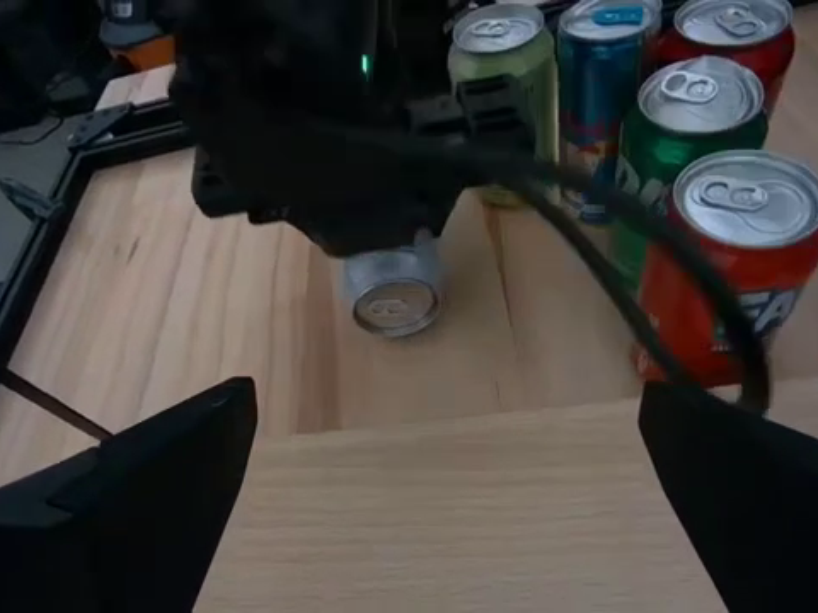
In the horizontal range covered by the red can at (738, 31) and the blue can at (592, 60), is the red can at (738, 31) at the left or right end?
Answer:
right
A crop window is centered on the red can at (738, 31). To re-center it on the blue can at (592, 60), which way should it slide, right or left?
Answer:
left
Should a hand pushing the silver-topped can at (505, 43) toward the gripper rest on its right side, camera's view?
Answer:
yes
